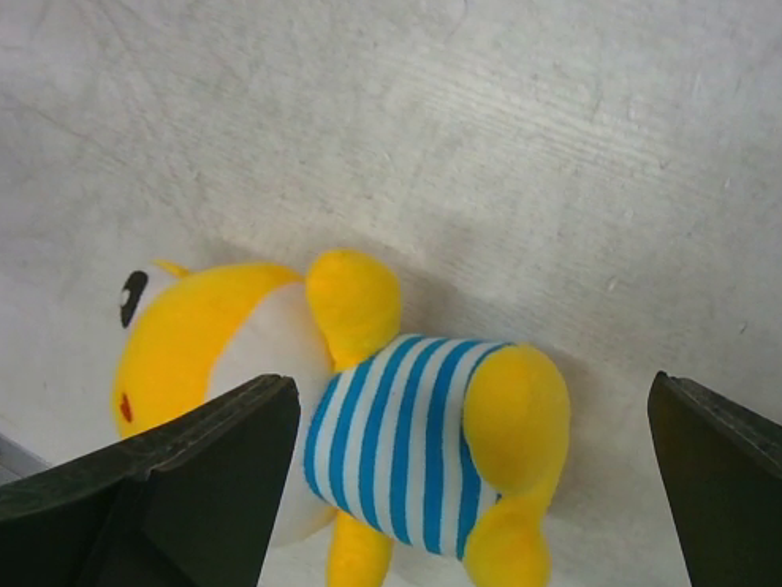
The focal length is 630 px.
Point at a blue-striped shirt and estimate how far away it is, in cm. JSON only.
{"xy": [387, 453], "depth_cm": 20.7}
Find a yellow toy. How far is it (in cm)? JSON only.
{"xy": [432, 442], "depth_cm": 20.2}
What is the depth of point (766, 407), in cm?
24.7
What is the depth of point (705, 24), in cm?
23.6
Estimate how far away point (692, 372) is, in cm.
25.2
